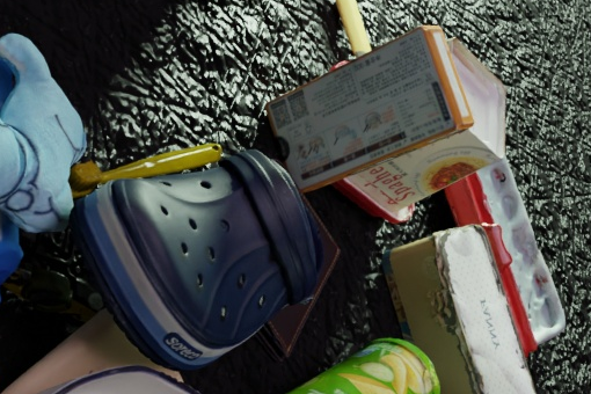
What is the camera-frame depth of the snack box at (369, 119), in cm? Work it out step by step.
Opposite edges: (279, 142), (455, 71)
True size parallel to the image plane ~ 13.7 cm
Size in the image = sqrt((455 - 279)**2 + (142 - 71)**2) = 190 px
Focal length ~ 1060 px
Depth = focal length * true size / size in the image = 1060 * 13.7 / 190 = 76.4 cm
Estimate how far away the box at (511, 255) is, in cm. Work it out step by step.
Opposite edges: (474, 173), (542, 344)
True size parallel to the image plane ~ 16.9 cm
Size in the image = sqrt((542 - 474)**2 + (344 - 173)**2) = 184 px
Depth = focal length * true size / size in the image = 1060 * 16.9 / 184 = 97.4 cm
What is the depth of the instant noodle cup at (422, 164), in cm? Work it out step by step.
Opposite edges: (486, 67), (369, 214)
True size parallel to the image plane ~ 14.9 cm
Size in the image = sqrt((486 - 369)**2 + (214 - 67)**2) = 188 px
Depth = focal length * true size / size in the image = 1060 * 14.9 / 188 = 84.0 cm
